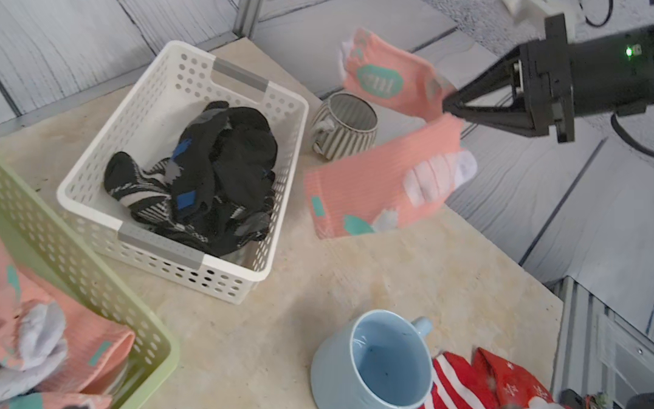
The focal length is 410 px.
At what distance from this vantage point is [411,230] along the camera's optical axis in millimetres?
644

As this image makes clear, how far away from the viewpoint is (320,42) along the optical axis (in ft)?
2.439

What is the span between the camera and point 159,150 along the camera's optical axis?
514 mm

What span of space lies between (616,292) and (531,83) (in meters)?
0.567

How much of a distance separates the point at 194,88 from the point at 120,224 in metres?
0.276

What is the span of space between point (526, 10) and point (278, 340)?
1.241ft

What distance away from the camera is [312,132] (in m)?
0.593

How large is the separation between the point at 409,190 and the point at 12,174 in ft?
1.161

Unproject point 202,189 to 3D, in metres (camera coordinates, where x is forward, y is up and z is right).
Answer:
(0.397, 0.013, -0.125)

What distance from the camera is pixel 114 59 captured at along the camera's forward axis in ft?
1.816

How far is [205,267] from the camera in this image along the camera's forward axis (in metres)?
0.377

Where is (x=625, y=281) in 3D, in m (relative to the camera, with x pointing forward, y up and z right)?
(0.734, -0.113, 0.478)

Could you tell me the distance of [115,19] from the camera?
512mm

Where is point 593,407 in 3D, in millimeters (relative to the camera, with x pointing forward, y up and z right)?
(579, -241, 336)

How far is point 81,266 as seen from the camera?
13.24 inches

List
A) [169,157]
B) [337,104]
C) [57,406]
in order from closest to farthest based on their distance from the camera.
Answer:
[57,406] → [169,157] → [337,104]

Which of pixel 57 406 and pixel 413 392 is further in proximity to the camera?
pixel 413 392

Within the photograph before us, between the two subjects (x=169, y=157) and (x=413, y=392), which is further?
(x=169, y=157)

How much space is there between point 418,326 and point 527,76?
24.9 centimetres

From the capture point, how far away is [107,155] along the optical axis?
1.399 ft

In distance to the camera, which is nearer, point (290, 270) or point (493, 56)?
point (290, 270)

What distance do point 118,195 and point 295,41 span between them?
1.566 ft

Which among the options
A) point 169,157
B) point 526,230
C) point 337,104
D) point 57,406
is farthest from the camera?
point 526,230
